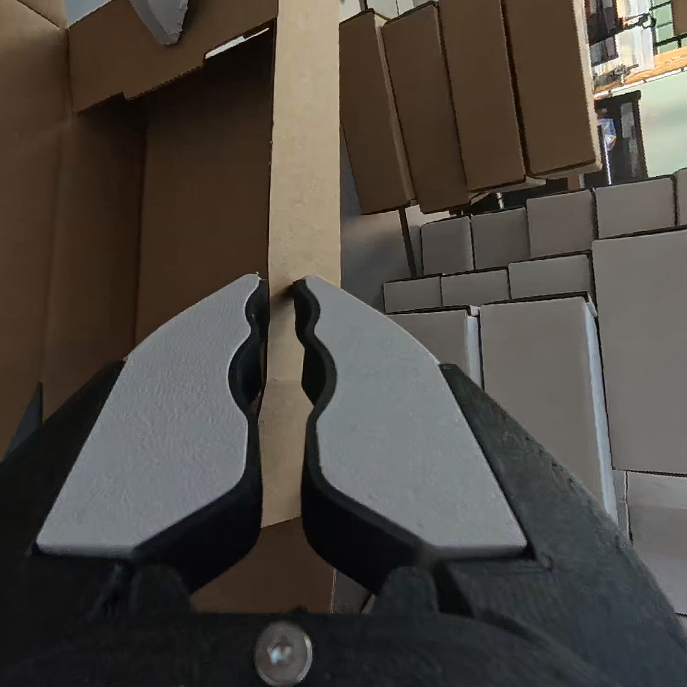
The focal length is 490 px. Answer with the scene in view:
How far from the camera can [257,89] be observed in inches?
7.04

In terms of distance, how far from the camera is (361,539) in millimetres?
71

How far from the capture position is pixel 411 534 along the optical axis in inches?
2.71

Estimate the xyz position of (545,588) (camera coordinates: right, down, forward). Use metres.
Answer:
(0.024, 0.029, 0.065)

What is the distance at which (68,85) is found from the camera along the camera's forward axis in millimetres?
181

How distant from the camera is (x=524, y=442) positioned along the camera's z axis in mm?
84

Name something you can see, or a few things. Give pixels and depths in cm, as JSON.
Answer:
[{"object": "thin wall strip", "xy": [305, 138], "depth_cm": 15.1}]

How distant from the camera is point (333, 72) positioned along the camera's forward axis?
167 mm

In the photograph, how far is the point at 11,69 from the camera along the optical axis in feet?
0.53

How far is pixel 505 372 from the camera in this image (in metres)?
0.28

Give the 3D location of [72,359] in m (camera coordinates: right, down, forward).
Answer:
(-0.106, 0.006, 0.180)
